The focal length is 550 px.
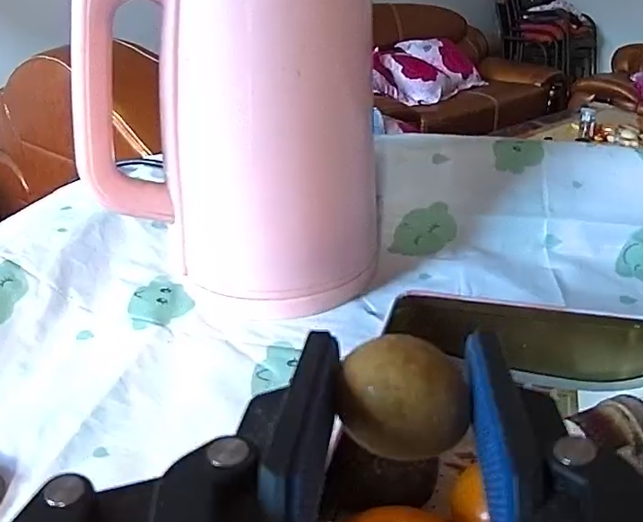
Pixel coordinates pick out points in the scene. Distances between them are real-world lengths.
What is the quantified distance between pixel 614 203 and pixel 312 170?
26.1 centimetres

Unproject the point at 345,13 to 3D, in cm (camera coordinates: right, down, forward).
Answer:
(1.0, -13.4, 27.7)

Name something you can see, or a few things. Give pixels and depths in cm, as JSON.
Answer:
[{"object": "table", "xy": [59, 314], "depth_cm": 32.1}, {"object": "pink kettle", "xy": [274, 117], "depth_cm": 28.7}, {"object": "small brownish-green fruit", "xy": [404, 395], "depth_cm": 10.3}]

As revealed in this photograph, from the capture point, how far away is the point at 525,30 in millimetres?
3624

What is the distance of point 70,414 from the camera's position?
0.820ft

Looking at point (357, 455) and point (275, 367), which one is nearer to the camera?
point (357, 455)

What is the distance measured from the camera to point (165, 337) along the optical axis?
31.0 centimetres

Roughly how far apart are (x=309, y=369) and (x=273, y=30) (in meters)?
0.213

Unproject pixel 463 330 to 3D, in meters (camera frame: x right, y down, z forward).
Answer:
(0.071, 0.036, 0.270)

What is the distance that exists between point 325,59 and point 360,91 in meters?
0.035

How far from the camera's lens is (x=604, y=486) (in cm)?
6.6

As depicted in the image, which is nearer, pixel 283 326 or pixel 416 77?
pixel 283 326

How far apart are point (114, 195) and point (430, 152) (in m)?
0.260

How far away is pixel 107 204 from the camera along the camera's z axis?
12.23 inches

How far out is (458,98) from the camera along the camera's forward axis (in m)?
2.715

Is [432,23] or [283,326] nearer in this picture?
[283,326]

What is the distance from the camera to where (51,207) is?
41.7 centimetres

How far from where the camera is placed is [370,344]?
0.112 metres
